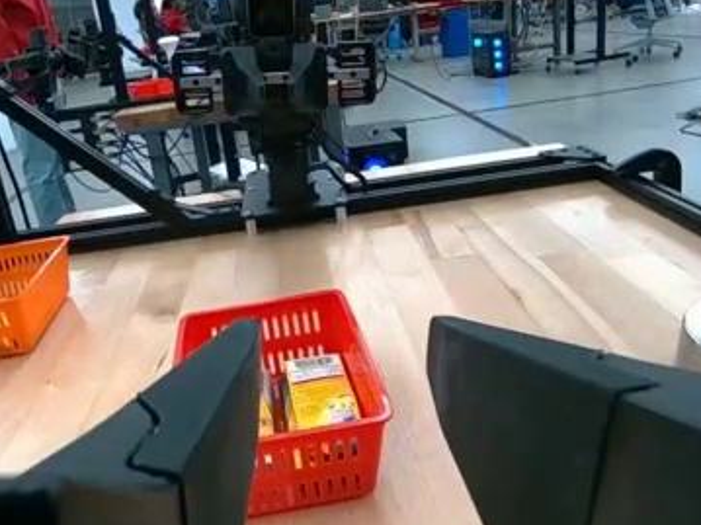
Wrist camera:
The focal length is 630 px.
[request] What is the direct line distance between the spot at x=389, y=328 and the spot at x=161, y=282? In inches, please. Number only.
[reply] 10.2
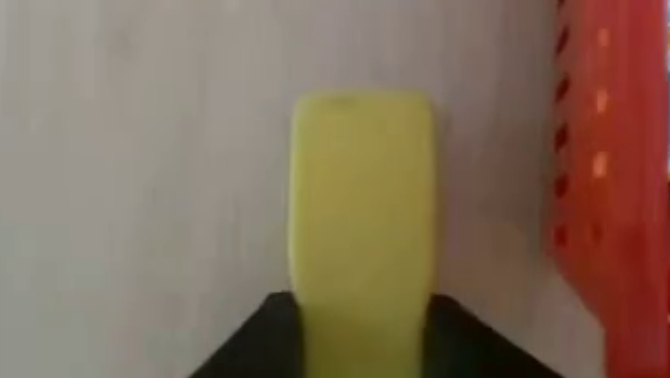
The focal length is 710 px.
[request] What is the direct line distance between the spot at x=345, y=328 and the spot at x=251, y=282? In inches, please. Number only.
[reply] 0.7
